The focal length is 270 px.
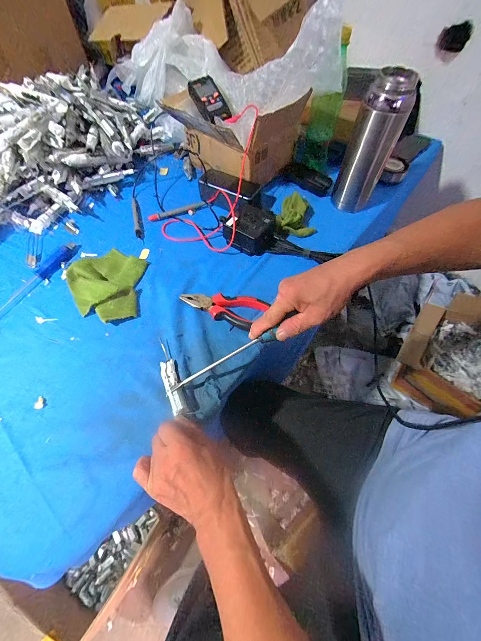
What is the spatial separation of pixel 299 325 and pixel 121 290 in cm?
31.0

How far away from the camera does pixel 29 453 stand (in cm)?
34.8

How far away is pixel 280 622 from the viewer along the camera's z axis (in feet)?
0.749

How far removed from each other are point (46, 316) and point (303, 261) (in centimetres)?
45.8

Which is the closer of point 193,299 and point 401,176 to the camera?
point 193,299

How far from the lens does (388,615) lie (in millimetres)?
275

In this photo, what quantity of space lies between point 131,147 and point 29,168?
0.214m

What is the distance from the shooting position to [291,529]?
48.8 cm

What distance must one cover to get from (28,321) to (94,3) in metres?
0.969

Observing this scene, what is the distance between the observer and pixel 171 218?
1.838 ft

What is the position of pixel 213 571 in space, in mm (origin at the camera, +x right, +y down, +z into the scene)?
(-26, 242, 258)

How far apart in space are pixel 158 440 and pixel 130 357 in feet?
0.470

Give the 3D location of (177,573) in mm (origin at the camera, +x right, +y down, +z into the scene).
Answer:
(-176, 705, 744)

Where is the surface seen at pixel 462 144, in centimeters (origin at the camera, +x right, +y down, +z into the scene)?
(56.4, -44.7, 67.8)

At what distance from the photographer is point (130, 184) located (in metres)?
0.611

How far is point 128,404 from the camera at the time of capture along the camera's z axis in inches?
14.95

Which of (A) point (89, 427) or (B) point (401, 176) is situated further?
(B) point (401, 176)

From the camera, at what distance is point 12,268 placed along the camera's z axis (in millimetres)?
505

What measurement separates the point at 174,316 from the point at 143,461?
214 mm

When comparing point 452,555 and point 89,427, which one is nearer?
point 452,555

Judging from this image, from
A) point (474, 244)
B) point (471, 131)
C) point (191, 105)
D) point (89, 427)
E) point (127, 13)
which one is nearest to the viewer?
point (474, 244)

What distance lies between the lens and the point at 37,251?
0.518m

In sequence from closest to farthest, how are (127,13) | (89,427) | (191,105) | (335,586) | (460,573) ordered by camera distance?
(460,573) < (89,427) < (335,586) < (191,105) < (127,13)
